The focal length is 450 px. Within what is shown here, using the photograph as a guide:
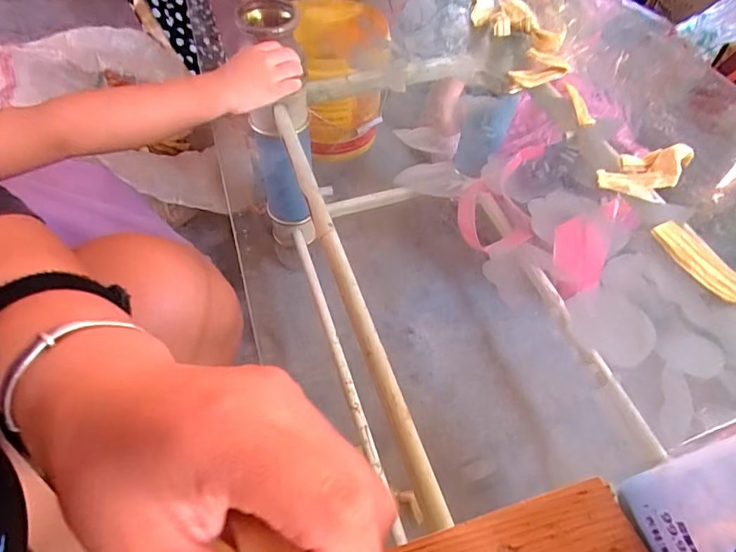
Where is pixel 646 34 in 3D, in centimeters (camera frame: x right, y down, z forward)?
(79.5, -68.9, 128.1)

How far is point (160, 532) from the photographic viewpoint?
12.8cm

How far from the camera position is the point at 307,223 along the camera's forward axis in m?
0.723

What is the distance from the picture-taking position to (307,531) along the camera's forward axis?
0.363 feet

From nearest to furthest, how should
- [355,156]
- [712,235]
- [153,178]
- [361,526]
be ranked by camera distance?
1. [361,526]
2. [712,235]
3. [153,178]
4. [355,156]

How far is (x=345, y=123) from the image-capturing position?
0.949 meters

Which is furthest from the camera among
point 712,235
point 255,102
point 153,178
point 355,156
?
point 355,156

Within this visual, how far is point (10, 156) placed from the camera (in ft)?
1.122

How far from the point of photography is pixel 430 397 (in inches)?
27.92

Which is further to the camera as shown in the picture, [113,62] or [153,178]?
[153,178]

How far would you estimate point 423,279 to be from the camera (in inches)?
32.95

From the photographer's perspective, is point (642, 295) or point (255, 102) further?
point (255, 102)

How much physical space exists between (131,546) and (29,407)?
0.236 feet

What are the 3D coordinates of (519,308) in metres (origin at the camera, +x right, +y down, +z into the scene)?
(0.262, 0.057, 0.778)

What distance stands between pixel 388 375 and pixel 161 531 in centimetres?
24.1

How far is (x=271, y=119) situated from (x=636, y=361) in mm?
466

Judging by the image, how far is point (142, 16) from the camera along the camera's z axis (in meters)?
0.671

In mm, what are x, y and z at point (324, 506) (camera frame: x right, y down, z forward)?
(-11, 58, 112)

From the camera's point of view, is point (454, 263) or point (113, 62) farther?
point (454, 263)

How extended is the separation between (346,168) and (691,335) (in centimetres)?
82.8

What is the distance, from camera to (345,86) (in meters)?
0.581

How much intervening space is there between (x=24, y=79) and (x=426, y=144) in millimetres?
592

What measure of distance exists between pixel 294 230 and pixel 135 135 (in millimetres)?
385
